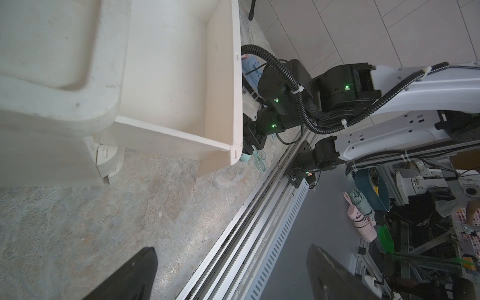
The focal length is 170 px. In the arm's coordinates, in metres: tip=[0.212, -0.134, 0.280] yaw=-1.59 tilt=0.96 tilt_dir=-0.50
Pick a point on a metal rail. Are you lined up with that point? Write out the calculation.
Metal rail: pixel (249, 234)
Going straight down, the gripper lands at: (150, 230)
Error right in the picture ~ 0.237 m
Error up in the picture ~ -0.014 m
Picture right, in the arm's axes = (cos(yaw), sin(yaw)) = (cos(-1.59), sin(-1.59)) = (-0.019, -1.000)
Picture up, in the arm's axes = (-sin(yaw), cos(yaw)) = (1.000, -0.019)
Move = error right * picture right + error up * picture up = 0.237 * (-0.019, -1.000) + (-0.014) * (1.000, -0.019) = (-0.019, -0.237) m
Goal = tip + move = (0.212, -0.134) + (-0.019, -0.237) = (0.193, -0.371) m
Distance to move = sqrt((-0.019)**2 + (-0.237)**2) = 0.238 m
Lined up (within 0.02 m)? 0.238 >= 0.02, so no
